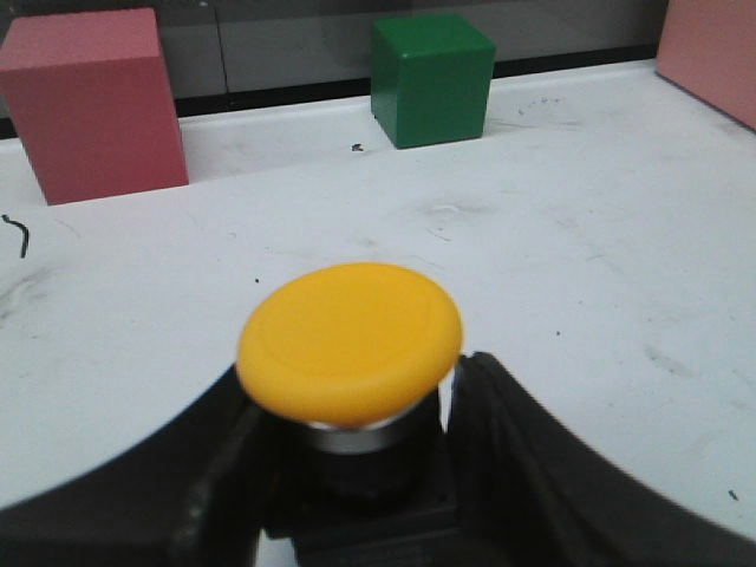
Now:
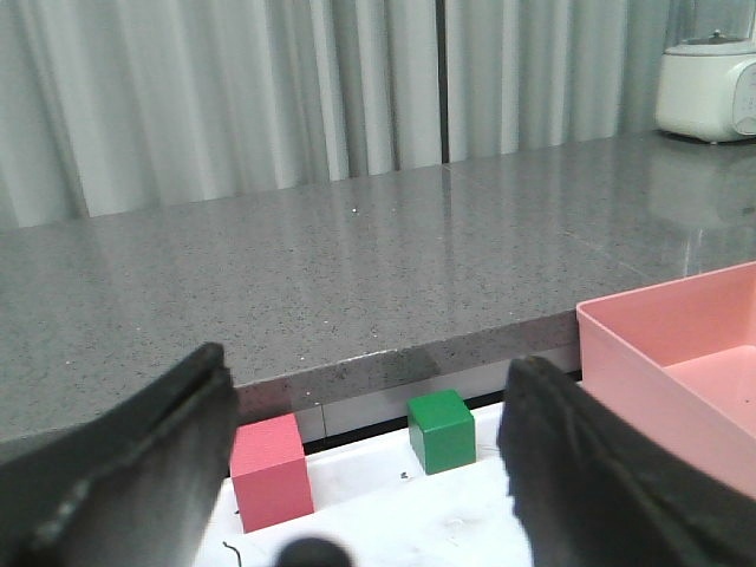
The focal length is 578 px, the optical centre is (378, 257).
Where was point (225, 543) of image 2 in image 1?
[5, 218]
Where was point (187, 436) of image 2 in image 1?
on the gripper
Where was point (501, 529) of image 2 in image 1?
[526, 221]
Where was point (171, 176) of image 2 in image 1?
out of view
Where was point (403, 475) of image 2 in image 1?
[355, 147]
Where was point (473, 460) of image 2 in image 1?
[477, 134]
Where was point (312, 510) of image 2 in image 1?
[185, 180]
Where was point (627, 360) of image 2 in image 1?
out of view
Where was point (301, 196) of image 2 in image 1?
out of view
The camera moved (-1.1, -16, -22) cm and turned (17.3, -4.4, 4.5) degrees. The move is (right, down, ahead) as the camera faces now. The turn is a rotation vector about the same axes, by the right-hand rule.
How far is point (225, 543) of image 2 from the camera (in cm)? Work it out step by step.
Same point in image 1: (5, 218)
Lens distortion: small
Without the rotation = (5, 218) rotated by (-17.3, 4.4, -4.5) degrees = (59, 421)
Parallax in x = 59 - 225 = -166 px
Pixels from centre = 59 - 378 = -319 px
Depth = (focal length * move right - pixels from centre * move ahead) / parallax = (578 * (-1.1) - (-319) * (-22)) / (-166) = (-635.8 - 7018) / (-166) = -7653.8 / (-166) = 46.1 cm
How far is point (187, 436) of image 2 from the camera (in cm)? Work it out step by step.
Same point in image 1: it moves with the camera, so can't triangulate
Depth ~ 8.8 cm
